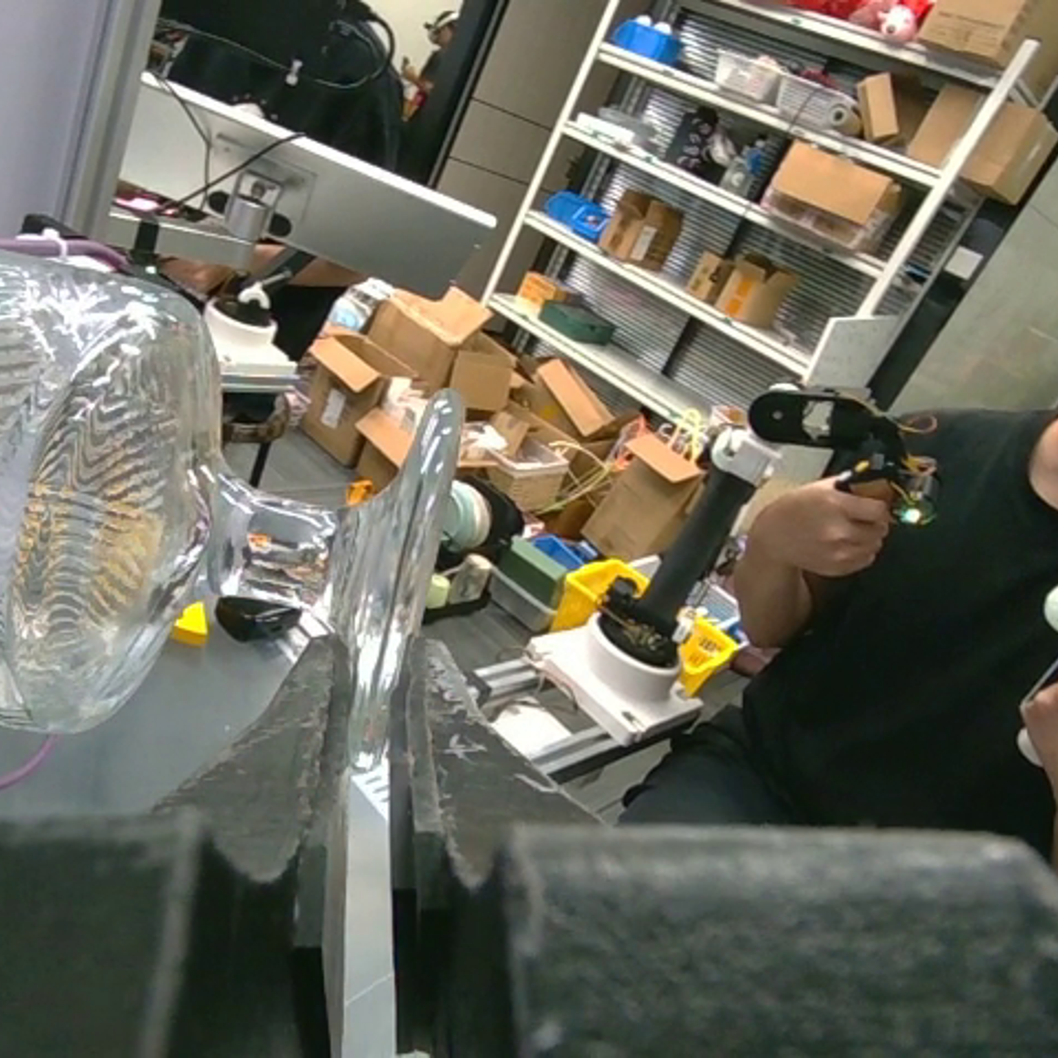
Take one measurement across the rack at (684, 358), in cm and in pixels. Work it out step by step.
True span ≈ 165.0 cm
Opposite edges: (562, 106), (941, 269)
Span in the image = √((941 - 562)² + (269 - 106)²) = 413 px
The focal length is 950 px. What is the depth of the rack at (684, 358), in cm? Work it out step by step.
Depth = focal length · true span / span in the image = 950 · 165.0 / 413 = 379.5 cm
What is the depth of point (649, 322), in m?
4.055
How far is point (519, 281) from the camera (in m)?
4.369
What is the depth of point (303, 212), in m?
0.951
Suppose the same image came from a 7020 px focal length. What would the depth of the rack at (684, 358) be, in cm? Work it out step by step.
Depth = focal length · true span / span in the image = 7020 · 165.0 / 413 = 2804.6 cm
